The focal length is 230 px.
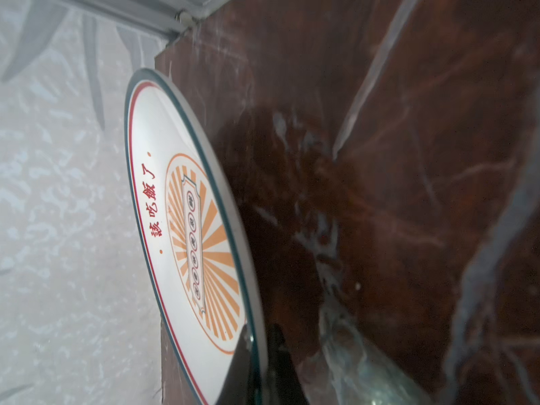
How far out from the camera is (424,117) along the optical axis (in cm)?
7.1

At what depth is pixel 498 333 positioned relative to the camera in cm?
6.3

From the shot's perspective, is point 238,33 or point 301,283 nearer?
point 301,283

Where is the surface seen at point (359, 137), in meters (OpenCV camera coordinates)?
(0.033, -0.022, 0.085)

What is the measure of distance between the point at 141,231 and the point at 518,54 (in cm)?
23.4

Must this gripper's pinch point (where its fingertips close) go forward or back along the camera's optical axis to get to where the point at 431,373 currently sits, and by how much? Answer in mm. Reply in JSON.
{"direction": "back", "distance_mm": 21}

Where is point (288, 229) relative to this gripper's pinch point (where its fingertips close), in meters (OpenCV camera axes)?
(0.013, -0.039, 0.018)

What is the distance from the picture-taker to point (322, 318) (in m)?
0.102

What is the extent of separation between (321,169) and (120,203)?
0.252 metres

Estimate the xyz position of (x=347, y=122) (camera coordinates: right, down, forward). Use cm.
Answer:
(2.9, -2.8, 8.8)

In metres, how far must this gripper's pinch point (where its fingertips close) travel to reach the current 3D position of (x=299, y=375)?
0.040

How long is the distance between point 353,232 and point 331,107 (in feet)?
0.154

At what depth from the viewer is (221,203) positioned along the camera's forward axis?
0.073 m

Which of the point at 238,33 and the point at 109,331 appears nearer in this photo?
the point at 238,33

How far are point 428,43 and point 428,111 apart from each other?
18 millimetres

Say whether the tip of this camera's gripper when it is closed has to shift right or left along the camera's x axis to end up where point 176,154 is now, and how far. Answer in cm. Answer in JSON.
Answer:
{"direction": "left", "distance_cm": 5.8}

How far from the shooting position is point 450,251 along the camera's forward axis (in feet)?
0.226

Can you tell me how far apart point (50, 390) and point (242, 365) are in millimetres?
333

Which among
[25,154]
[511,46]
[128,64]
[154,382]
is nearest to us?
[511,46]

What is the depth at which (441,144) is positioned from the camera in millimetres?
69

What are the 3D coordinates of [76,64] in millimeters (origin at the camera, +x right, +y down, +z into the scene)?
(-185, -123, 208)

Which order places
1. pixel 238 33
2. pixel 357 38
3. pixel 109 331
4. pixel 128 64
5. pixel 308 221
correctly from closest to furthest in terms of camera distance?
pixel 357 38
pixel 308 221
pixel 238 33
pixel 128 64
pixel 109 331

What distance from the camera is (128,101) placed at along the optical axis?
0.151m

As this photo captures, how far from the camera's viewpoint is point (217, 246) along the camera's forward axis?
134 millimetres

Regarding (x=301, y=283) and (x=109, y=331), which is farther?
(x=109, y=331)

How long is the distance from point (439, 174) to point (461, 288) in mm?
31

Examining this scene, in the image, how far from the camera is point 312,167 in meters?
0.101
